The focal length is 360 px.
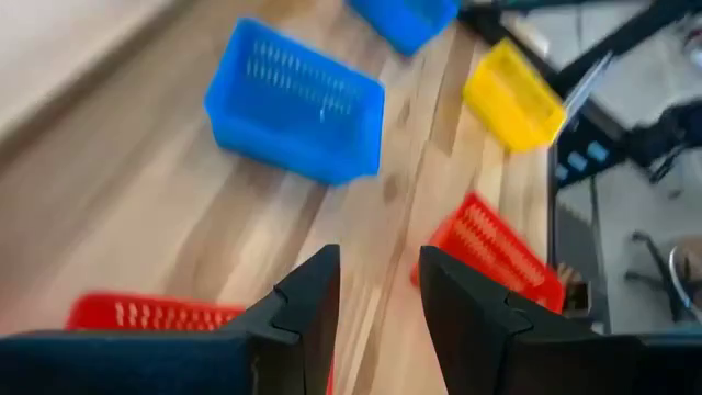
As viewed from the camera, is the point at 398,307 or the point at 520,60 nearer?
the point at 398,307

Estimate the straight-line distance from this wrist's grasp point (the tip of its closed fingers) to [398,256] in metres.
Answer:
0.262

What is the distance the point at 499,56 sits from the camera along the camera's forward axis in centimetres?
53.9

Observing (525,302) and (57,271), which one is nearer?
(525,302)

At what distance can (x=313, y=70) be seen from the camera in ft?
1.164

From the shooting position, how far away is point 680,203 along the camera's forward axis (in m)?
2.819

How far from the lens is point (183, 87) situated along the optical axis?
32.3 centimetres

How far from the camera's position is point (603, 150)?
739 mm

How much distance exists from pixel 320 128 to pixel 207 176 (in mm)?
130

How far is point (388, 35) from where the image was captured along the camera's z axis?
0.494 m

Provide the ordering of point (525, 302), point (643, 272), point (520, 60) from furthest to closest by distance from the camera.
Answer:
point (643, 272), point (520, 60), point (525, 302)

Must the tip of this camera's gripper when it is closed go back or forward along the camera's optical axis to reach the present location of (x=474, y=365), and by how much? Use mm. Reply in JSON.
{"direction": "back", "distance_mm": 39}

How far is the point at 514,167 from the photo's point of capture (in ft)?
1.733

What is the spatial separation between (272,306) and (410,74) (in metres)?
0.478

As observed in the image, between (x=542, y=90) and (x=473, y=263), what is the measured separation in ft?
1.049

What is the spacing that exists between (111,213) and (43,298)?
6.7cm

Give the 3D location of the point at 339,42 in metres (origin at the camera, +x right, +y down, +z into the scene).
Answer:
(-0.018, -0.200, 0.446)

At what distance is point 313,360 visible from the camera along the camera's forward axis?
65 mm

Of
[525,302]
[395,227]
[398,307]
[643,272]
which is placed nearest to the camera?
[525,302]

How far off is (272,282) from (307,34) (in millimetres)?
298

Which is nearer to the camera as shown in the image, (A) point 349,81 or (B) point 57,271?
(B) point 57,271

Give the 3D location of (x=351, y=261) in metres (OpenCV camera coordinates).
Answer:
(-0.002, 0.058, 0.338)

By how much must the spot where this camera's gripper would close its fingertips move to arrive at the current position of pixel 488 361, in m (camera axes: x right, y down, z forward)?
(0.015, 0.011, -0.045)

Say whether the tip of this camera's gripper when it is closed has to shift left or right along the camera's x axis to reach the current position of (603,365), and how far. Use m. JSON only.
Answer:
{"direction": "right", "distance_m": 0.018}

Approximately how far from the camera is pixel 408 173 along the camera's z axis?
0.417 meters

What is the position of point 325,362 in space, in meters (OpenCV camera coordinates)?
(-0.006, 0.036, 0.078)

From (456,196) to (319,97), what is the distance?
0.675 feet
